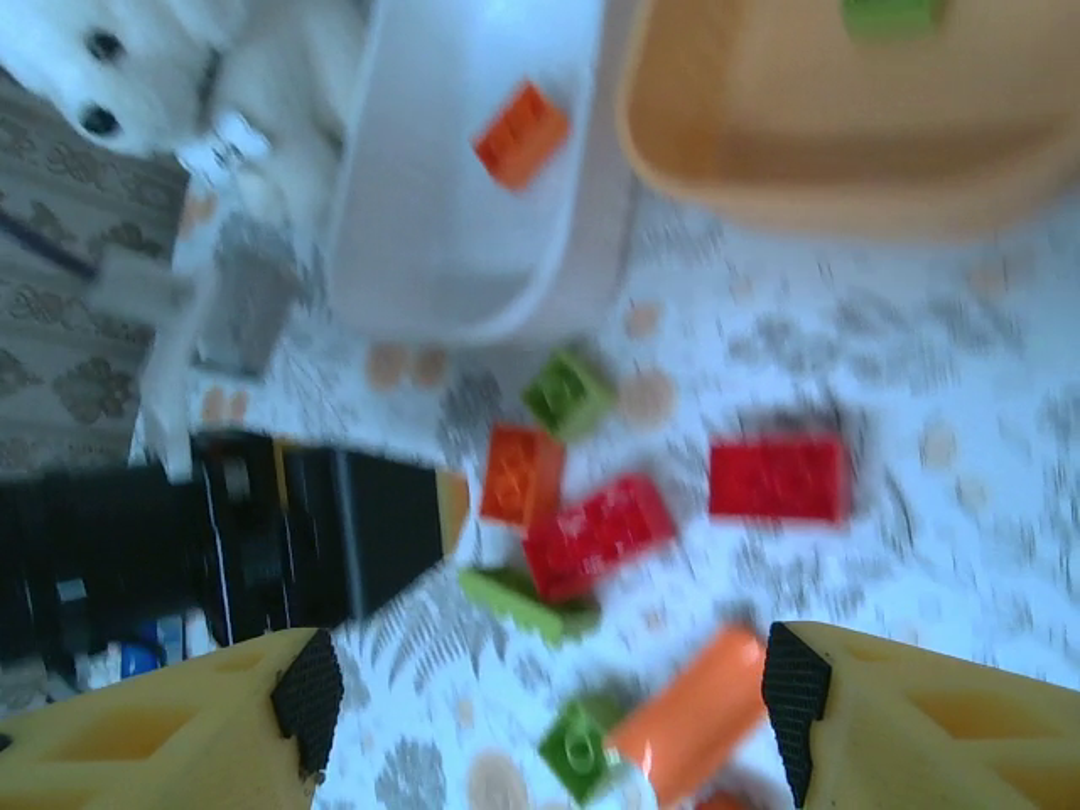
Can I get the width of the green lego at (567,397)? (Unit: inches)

It measures about 1.4 inches.

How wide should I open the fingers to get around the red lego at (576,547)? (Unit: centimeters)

Looks like 3.1 centimeters.

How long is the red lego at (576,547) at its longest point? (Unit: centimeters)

About 6.7 centimeters.

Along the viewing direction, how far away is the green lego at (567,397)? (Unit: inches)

11.9 inches from the camera.

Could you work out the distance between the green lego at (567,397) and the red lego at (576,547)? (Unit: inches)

Looks like 2.7 inches.

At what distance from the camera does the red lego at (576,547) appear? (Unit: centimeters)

Roughly 28.6 centimeters from the viewpoint.

